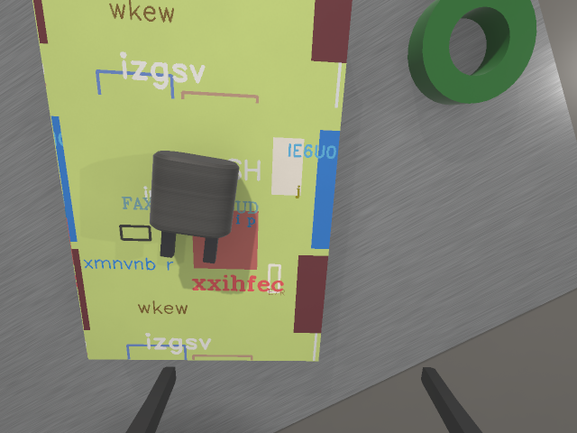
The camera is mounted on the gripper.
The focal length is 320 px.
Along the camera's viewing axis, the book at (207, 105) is 15.9 cm out.
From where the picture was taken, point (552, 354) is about 25.2 cm away.
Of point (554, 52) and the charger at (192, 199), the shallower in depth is the charger at (192, 199).
